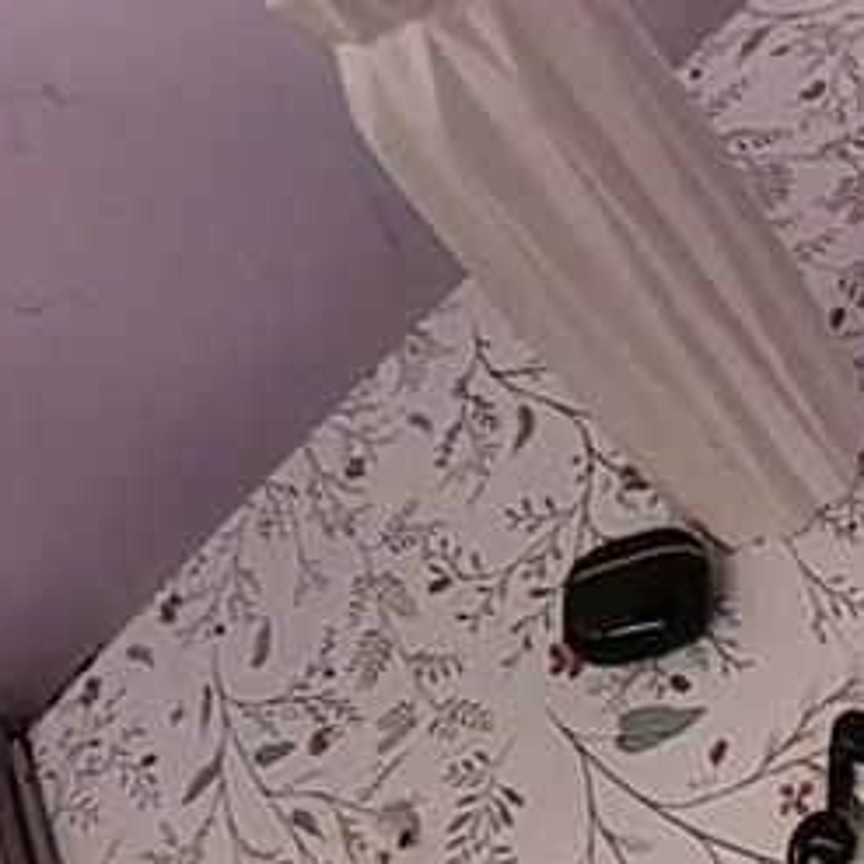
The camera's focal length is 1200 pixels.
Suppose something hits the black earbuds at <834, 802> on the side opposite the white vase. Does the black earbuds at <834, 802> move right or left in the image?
left

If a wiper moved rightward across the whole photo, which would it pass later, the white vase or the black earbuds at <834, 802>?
the black earbuds

